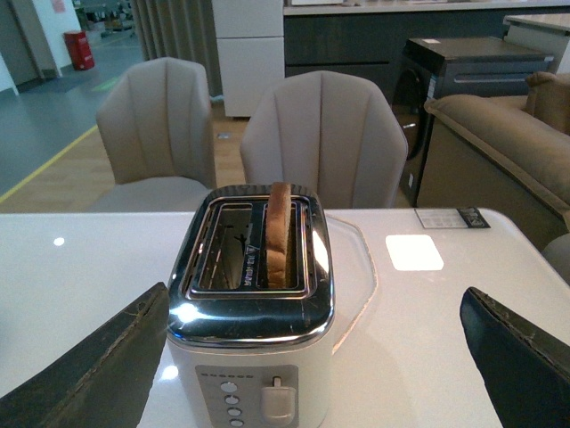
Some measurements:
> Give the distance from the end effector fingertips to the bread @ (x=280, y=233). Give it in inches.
9.1 inches away.
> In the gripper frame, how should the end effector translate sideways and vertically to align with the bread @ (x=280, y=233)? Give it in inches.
It's 0.5 inches left and 4.3 inches down in the gripper's frame.
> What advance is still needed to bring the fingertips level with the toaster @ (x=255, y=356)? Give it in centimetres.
Roughly 10.8 centimetres ahead of the tips.
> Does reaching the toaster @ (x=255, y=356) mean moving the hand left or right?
Left, that's it.
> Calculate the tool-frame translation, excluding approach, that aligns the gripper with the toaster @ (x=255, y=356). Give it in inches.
You'd move 1.2 inches left and 6.3 inches down.
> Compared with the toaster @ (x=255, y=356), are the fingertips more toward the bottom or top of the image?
The fingertips are nearer the top of the image than the toaster @ (x=255, y=356).
